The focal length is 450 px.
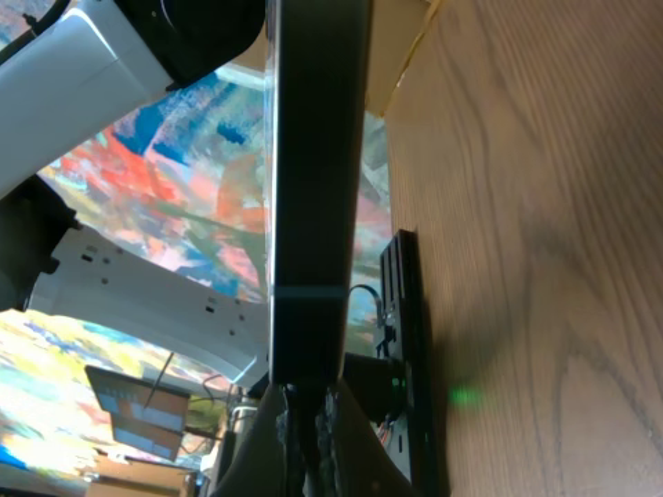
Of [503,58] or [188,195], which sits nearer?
[503,58]

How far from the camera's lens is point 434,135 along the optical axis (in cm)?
59.2

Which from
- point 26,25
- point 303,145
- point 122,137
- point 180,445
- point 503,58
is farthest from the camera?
point 180,445

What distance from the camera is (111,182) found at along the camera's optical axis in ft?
3.371

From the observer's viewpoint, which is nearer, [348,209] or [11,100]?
[348,209]

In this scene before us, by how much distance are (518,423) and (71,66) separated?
35.2 centimetres

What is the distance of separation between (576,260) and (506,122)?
7.05 inches

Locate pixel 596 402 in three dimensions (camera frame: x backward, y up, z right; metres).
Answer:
(-0.269, -0.088, 0.151)

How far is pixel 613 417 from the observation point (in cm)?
25.7

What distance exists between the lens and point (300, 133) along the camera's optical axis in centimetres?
6.2

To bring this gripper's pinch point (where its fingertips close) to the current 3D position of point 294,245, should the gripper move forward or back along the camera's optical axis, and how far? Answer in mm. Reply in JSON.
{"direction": "back", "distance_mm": 22}

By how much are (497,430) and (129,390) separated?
153.5 centimetres

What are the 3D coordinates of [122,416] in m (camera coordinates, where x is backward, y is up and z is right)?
(-1.826, -0.712, -0.887)

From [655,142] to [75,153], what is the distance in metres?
1.038

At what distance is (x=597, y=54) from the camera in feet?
1.123

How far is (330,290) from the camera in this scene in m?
0.077

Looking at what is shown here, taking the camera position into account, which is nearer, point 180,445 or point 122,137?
point 122,137

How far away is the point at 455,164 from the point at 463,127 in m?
0.044

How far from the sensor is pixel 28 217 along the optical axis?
30.5cm

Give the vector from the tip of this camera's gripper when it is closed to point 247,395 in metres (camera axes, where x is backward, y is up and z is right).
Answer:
(-0.280, -0.090, -0.063)

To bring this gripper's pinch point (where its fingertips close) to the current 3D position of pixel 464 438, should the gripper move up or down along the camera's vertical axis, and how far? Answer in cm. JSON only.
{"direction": "down", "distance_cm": 12.2}

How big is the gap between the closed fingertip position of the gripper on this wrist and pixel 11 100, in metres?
0.225

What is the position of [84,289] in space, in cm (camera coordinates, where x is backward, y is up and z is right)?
(-31.4, -3.0, -18.1)

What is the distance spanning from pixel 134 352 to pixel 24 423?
5.170 ft

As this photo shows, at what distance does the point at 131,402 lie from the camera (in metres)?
1.662

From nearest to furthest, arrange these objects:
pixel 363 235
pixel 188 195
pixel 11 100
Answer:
pixel 11 100, pixel 188 195, pixel 363 235

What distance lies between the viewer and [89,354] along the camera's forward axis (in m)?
1.834
